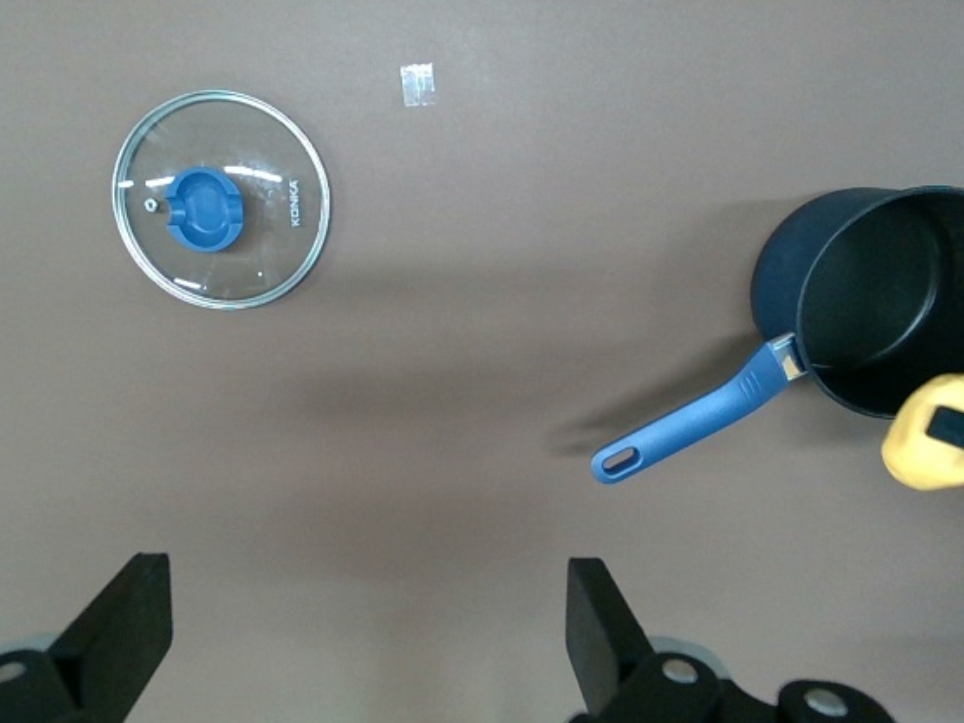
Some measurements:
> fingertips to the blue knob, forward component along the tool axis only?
33.7 centimeters.
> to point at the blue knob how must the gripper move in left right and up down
14.4 centimeters to the left; 12.0 centimeters up.
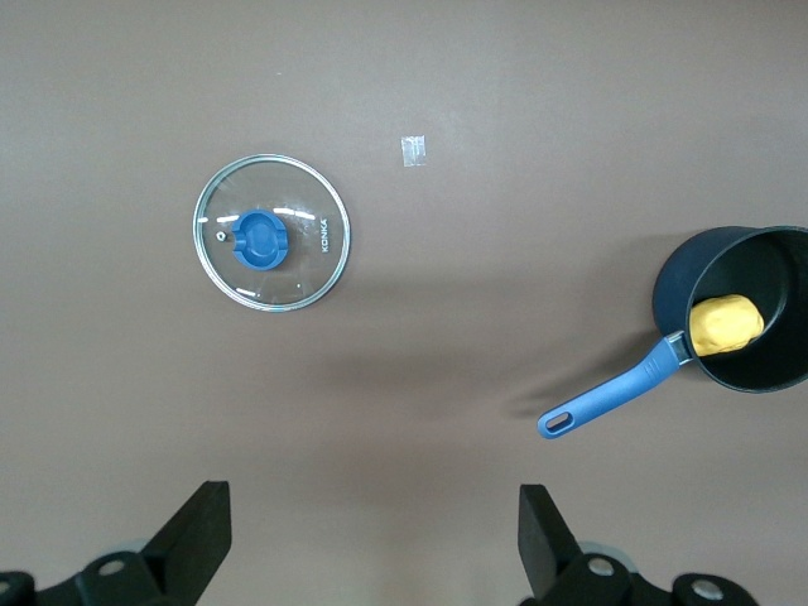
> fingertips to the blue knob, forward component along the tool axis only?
34.3 centimeters.
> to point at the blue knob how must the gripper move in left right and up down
14.1 centimeters to the left; 10.9 centimeters up.
